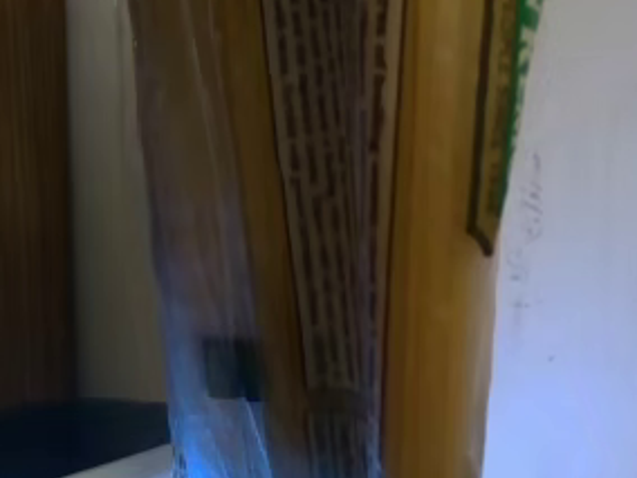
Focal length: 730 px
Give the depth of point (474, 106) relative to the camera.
67 mm.
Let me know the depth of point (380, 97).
70 mm.
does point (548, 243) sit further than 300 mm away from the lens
No.
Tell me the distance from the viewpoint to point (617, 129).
212 mm.
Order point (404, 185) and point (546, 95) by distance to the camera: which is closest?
Point (404, 185).
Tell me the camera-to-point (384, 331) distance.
71 mm.
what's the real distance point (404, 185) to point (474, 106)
10 mm.
